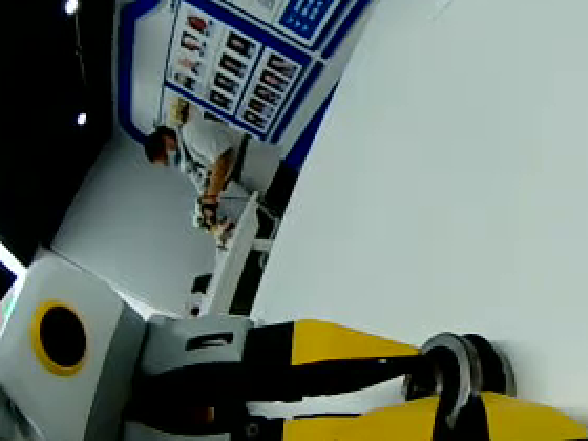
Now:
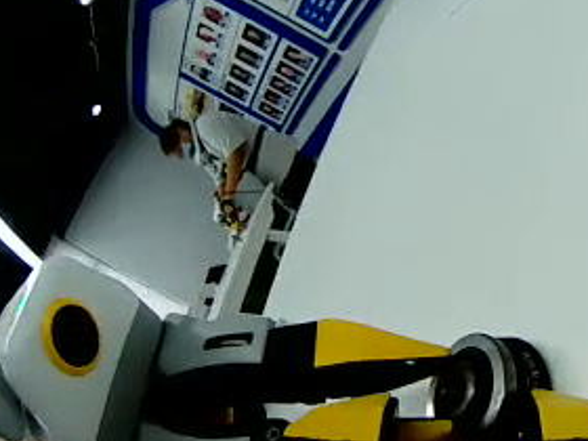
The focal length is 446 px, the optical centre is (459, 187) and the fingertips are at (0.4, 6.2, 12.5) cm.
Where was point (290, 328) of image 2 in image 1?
[269, 328]
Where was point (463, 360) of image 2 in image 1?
[432, 358]
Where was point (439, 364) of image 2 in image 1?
[411, 362]
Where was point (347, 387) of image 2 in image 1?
[323, 385]
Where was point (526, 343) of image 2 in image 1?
[489, 341]
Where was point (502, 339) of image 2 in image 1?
[468, 337]
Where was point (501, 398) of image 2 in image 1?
[467, 395]
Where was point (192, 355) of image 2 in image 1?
[174, 356]
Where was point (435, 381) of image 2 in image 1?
[408, 378]
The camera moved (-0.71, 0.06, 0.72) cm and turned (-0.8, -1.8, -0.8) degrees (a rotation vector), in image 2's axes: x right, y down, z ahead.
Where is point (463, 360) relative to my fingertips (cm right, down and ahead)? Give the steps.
Match in image 1: (432, 358)
Lens distortion: too large to triangulate
Estimated depth ≈ 13.1 cm
Right of the camera ≈ 0.1 cm
Down from the camera ≈ 5.4 cm
From the fingertips = (right, down, depth) − fingertips = (0.1, 5.4, 13.1) − (0.4, 6.2, 12.5) = (-0.3, -0.8, 0.6) cm
Between the fingers? maybe
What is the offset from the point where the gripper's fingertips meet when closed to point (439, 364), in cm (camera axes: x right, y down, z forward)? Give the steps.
Match in image 1: (411, 362)
Lens distortion: too large to triangulate
Estimated depth ≈ 13.7 cm
Right of the camera ≈ -0.6 cm
Down from the camera ≈ 5.8 cm
From the fingertips = (right, down, depth) − fingertips = (-0.6, 5.8, 13.7) − (0.4, 6.2, 12.5) = (-1.0, -0.4, 1.2) cm
Between the fingers? maybe
